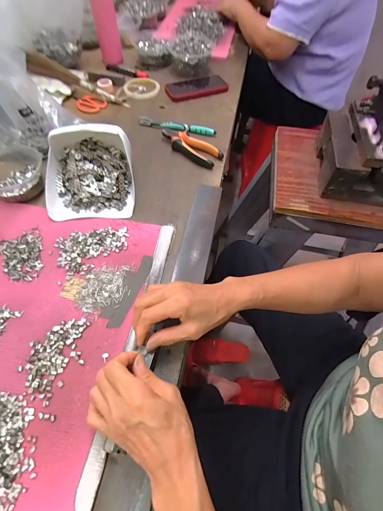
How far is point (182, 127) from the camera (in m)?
0.631
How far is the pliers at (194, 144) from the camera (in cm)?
59.2
